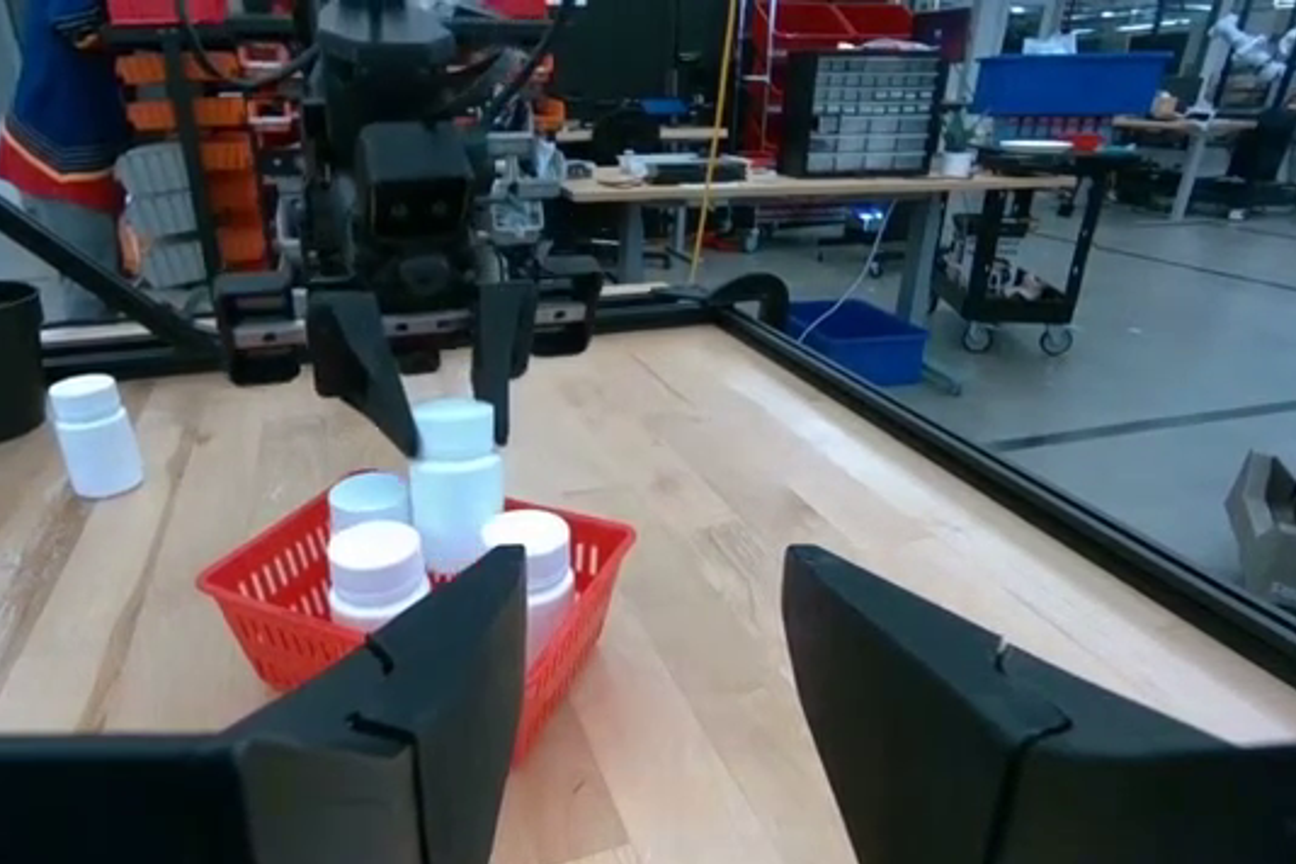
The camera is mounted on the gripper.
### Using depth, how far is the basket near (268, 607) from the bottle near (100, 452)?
Just about 25.0 cm.

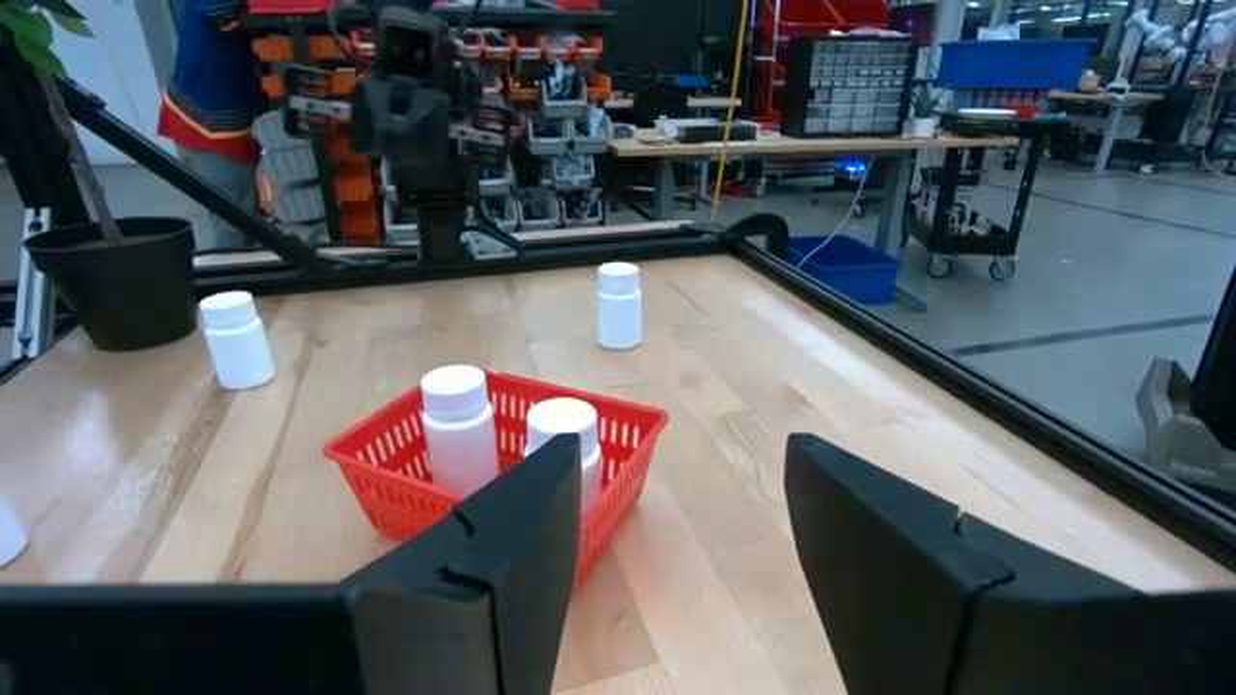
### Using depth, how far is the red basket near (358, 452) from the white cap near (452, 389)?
Just about 6.0 cm.

